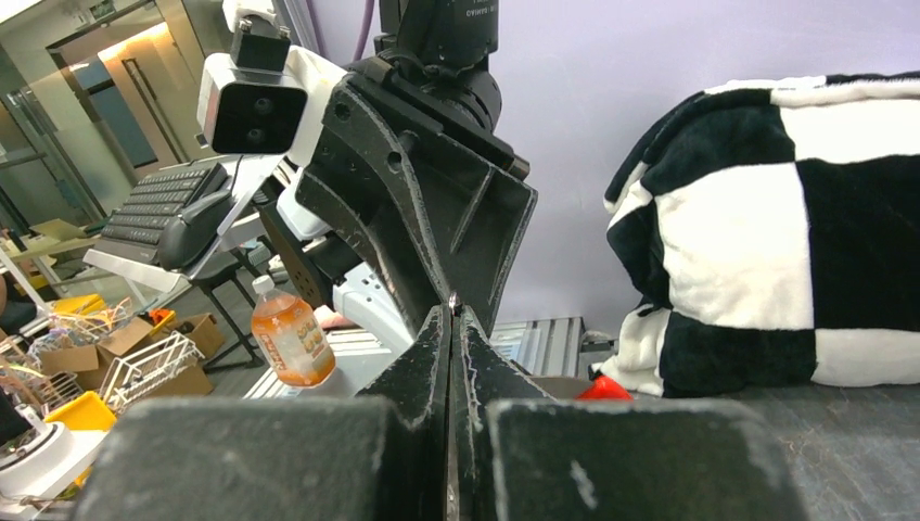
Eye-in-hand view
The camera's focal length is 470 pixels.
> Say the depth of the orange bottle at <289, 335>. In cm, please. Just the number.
74.8
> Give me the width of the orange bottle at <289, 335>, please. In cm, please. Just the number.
9.8
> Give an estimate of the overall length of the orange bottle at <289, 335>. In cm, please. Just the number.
20.3
